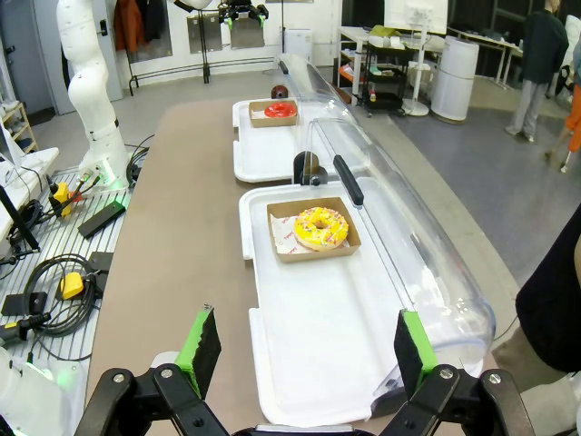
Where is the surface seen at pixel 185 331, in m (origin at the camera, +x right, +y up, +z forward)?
(-0.157, -0.157, 0.454)

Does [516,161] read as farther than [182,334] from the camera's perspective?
Yes

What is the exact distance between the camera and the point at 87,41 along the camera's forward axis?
667 mm

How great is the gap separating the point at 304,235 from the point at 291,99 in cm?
62.2

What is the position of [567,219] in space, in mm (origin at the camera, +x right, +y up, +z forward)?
(2213, 50, 1966)

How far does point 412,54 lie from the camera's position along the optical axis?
2796mm

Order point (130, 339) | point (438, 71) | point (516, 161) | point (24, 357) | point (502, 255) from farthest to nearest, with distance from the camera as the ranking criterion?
point (438, 71) > point (516, 161) > point (502, 255) > point (24, 357) > point (130, 339)

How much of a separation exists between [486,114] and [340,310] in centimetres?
386.1

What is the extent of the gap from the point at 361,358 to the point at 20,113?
4.076 metres

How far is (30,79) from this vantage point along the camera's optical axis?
10.551 ft

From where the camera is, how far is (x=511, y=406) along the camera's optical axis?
0.067 metres

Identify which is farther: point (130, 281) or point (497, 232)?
point (497, 232)

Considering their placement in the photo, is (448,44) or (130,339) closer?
(130,339)

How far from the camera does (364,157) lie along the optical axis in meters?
0.446

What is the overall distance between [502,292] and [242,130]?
1582 mm

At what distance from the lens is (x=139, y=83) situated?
12.756 feet

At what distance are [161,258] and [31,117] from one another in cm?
488.2

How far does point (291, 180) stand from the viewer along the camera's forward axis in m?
0.700

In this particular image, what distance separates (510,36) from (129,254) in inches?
244.36

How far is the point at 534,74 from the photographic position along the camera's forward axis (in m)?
2.350

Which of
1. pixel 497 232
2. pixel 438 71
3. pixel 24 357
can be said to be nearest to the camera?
pixel 24 357

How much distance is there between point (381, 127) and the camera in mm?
2819

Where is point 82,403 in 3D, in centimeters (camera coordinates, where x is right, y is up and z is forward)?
(-40.1, -34.2, 47.3)
